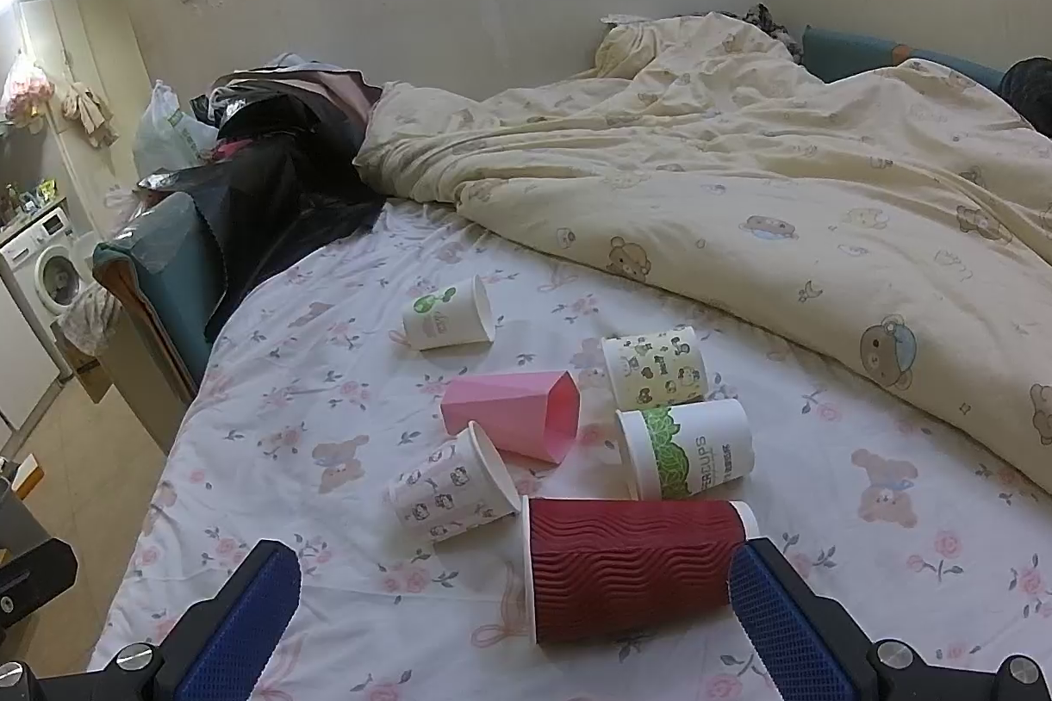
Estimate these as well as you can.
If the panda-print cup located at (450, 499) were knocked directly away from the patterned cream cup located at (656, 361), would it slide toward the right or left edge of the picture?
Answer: left
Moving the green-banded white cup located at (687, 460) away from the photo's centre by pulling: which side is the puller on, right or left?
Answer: right
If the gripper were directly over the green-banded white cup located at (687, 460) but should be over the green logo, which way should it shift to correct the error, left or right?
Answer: left
